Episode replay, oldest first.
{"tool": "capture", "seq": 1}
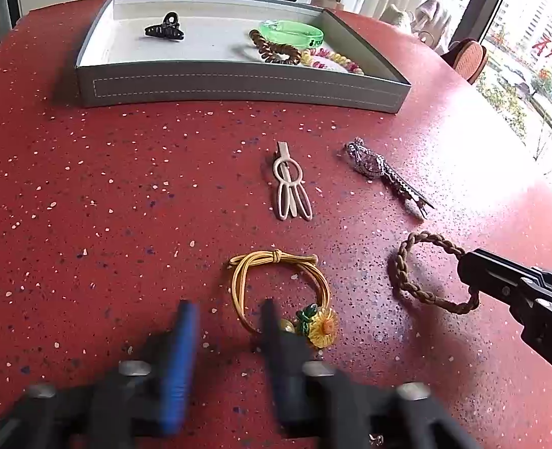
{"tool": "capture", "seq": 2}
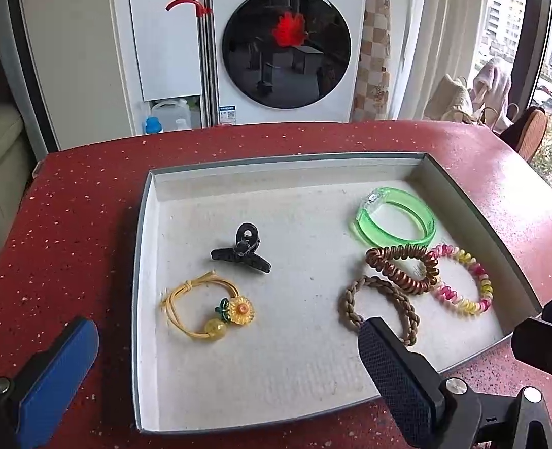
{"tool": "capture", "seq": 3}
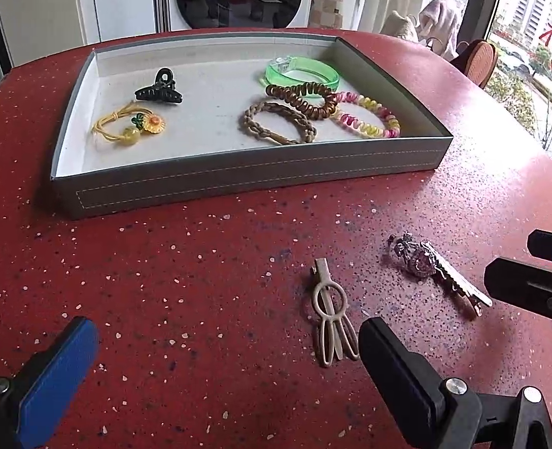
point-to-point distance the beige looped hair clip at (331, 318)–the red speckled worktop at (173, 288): 8 centimetres.
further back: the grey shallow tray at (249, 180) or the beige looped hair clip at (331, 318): The grey shallow tray.
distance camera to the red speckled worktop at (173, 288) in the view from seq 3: 15 centimetres.
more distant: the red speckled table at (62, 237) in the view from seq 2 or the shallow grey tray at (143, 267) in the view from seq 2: The red speckled table.
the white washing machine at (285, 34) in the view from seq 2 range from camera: 100 centimetres.
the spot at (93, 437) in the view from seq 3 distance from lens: 10 centimetres.
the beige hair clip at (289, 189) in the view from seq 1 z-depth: 19 centimetres.
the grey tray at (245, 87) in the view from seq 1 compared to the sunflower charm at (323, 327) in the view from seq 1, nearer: The sunflower charm.
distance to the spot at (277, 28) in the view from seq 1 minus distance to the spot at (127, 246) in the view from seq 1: 19 centimetres.
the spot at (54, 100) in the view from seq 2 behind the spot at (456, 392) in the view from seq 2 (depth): 62 centimetres.
